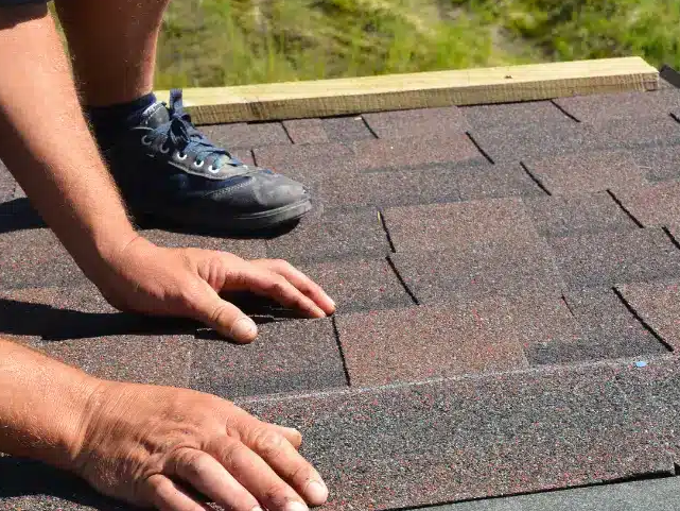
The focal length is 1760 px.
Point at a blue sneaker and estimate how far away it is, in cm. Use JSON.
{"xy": [196, 176], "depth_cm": 196.6}
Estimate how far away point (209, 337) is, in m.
1.694
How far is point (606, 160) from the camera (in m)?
2.146
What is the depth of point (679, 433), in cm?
146.1
